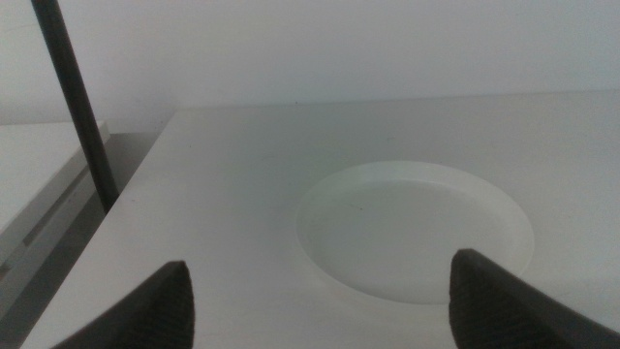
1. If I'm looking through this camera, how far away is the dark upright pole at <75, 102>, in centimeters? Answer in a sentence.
The dark upright pole at <75, 102> lies at roughly 38.9 centimeters from the camera.
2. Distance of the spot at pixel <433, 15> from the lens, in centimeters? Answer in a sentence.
The estimated depth of the spot at pixel <433, 15> from the camera is 56.9 centimeters.
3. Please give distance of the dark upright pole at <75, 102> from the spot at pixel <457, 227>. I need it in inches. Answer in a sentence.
Between the dark upright pole at <75, 102> and the spot at pixel <457, 227>, the distance is 13.8 inches.
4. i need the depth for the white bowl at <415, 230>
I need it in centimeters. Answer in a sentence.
The white bowl at <415, 230> appears at a camera distance of 37.7 centimeters.
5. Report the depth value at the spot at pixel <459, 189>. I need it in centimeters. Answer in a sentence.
The depth of the spot at pixel <459, 189> is 42.3 centimeters.
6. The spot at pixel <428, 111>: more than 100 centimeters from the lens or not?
no
